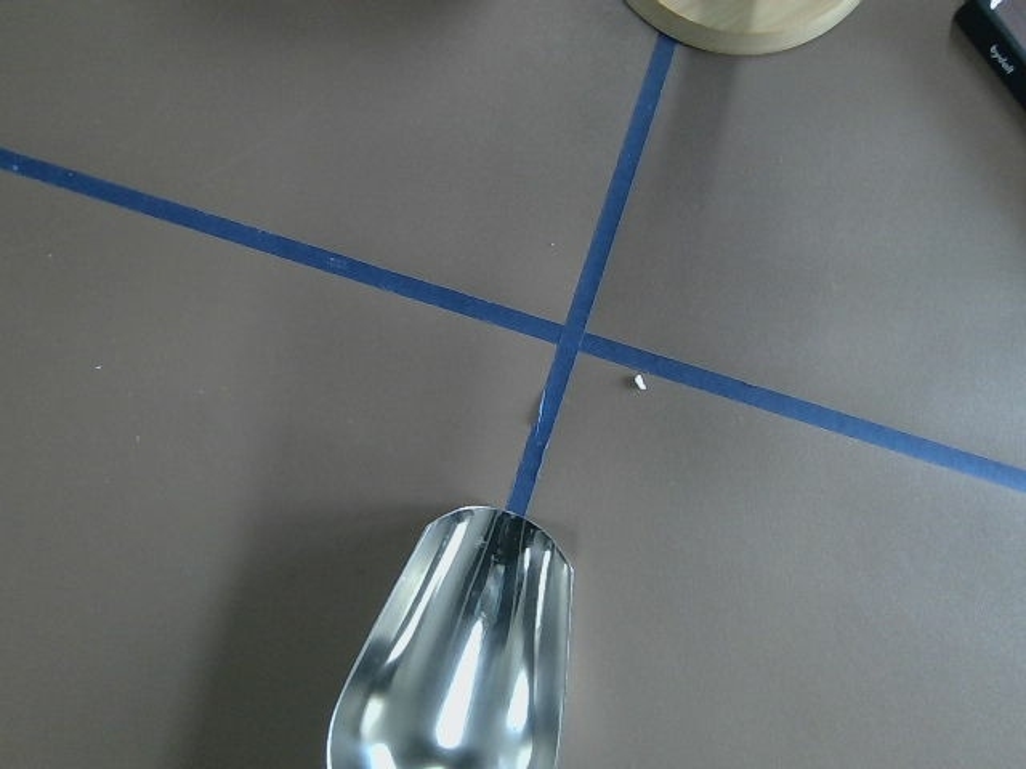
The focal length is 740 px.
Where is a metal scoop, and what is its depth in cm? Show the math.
Location: (457, 657)
Edge pixels: (369, 635), (567, 646)
Size in the image = sqrt((567 - 369)^2 + (646 - 635)^2) = 198 px
Real size: about 8.9 cm
Distance from the camera = focal length * real size / size in the image = 740 * 8.9 / 198 = 33.3 cm
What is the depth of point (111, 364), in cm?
35.7
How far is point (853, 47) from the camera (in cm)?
36.7
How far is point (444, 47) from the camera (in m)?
0.367
